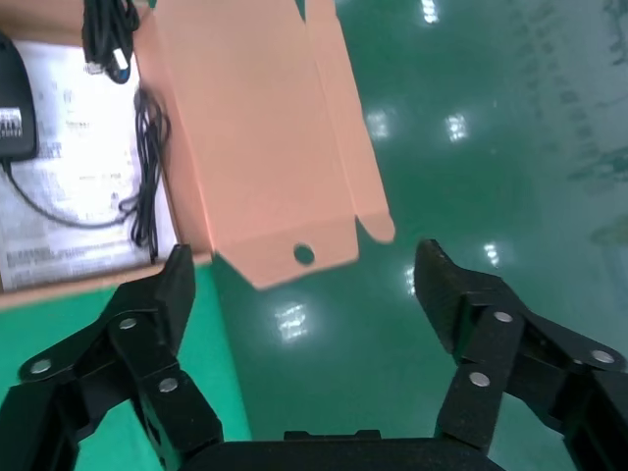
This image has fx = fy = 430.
The spot at pixel column 219, row 189 lies at roughly 37 cm from the camera.
Seen from the camera, the spot at pixel column 296, row 106 lies at a depth of 43 cm.
Straight-line distance, the spot at pixel column 296, row 106 to the spot at pixel column 200, row 26: 12 cm.
